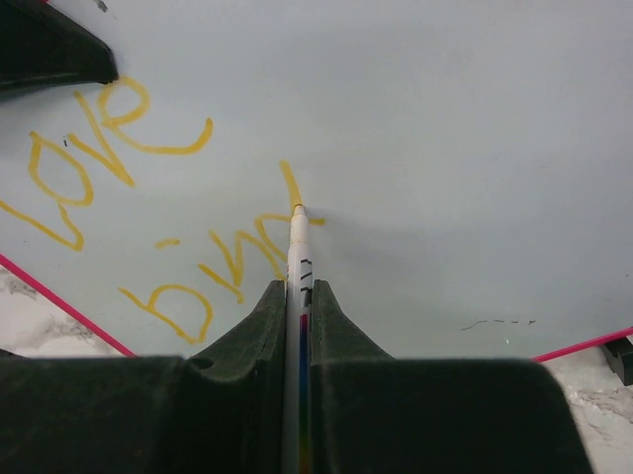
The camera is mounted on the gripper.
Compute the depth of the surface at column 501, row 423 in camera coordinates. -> 31 mm.
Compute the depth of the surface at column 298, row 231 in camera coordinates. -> 167 mm.
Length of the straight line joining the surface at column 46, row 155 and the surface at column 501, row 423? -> 198 mm.
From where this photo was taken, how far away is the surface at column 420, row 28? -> 137 mm.
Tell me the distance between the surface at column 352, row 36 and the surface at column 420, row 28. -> 24 mm.
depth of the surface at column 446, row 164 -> 168 mm.
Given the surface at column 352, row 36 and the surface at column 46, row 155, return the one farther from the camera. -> The surface at column 46, row 155.
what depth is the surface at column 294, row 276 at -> 145 mm.
